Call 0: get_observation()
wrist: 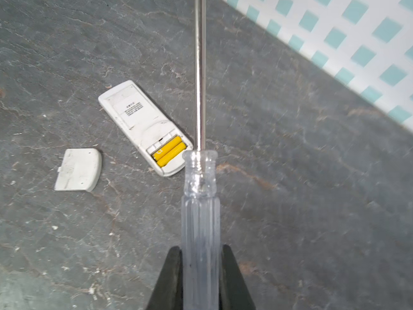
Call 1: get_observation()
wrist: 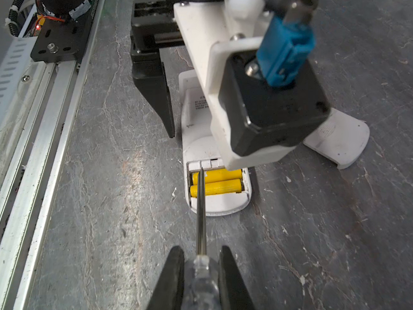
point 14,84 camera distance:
27 cm
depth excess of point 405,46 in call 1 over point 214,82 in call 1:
15 cm
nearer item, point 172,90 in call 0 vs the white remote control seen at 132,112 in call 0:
the white remote control seen at 132,112 in call 0
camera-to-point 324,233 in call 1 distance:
18 cm
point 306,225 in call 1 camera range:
18 cm
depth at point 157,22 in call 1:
12 cm
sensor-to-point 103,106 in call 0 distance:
29 cm
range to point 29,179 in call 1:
22 cm
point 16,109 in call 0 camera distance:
27 cm
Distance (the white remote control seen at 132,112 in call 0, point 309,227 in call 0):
27 cm
